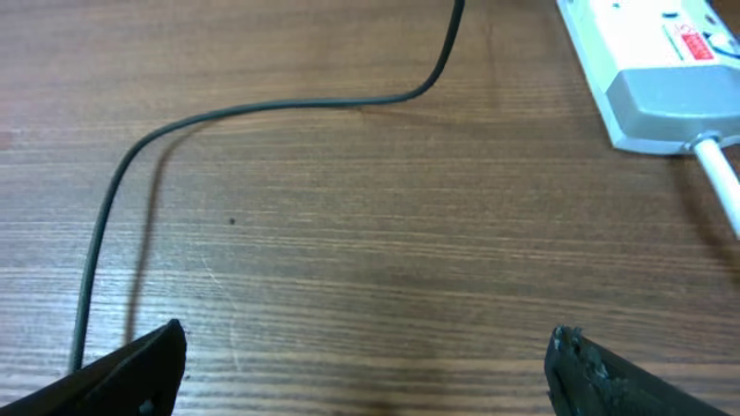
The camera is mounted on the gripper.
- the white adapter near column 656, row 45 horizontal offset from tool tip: 135 millimetres right.
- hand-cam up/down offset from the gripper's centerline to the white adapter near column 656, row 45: 68 millimetres up.
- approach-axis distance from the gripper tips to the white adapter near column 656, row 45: 120 millimetres.
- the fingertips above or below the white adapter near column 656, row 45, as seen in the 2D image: Below.
